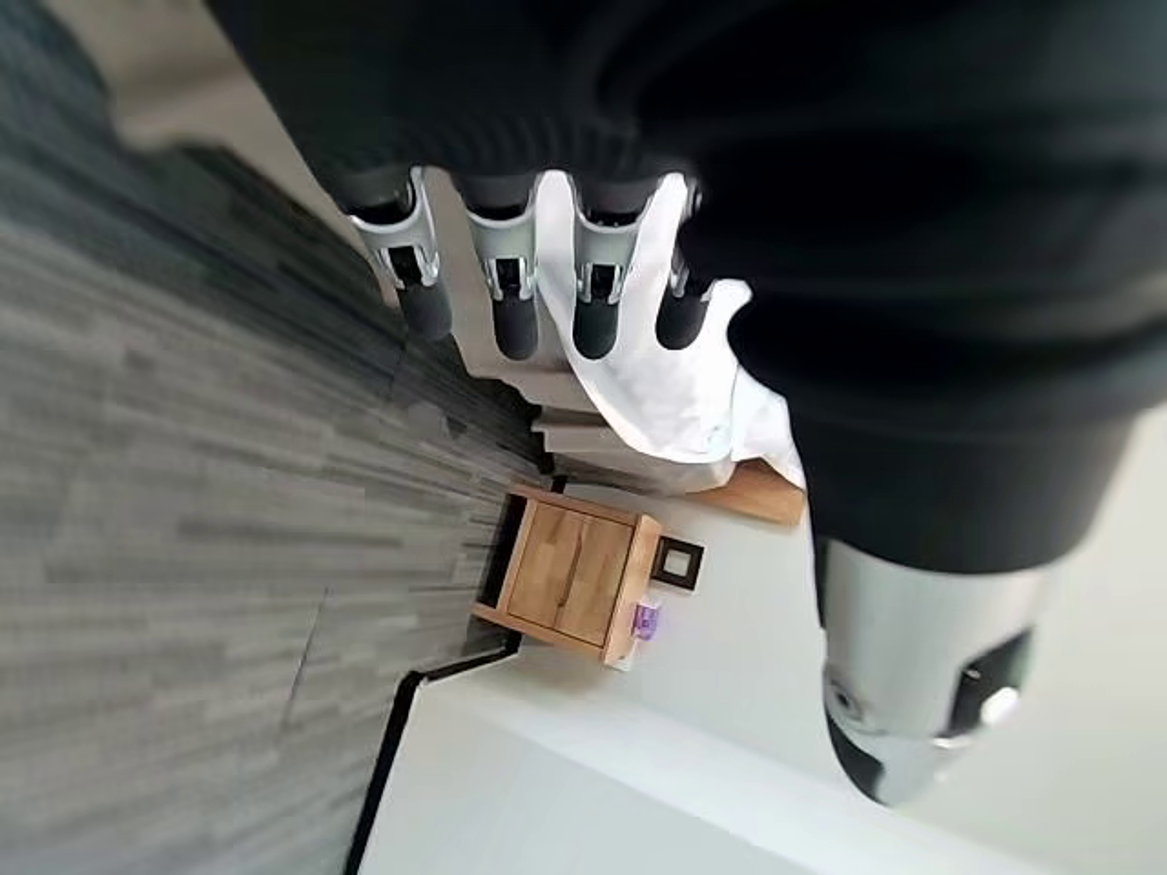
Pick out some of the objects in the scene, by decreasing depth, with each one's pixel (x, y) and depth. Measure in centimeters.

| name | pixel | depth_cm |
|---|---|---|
| black picture frame | [666, 545] | 176.8 |
| purple box | [646, 617] | 167.0 |
| wooden nightstand | [577, 573] | 151.5 |

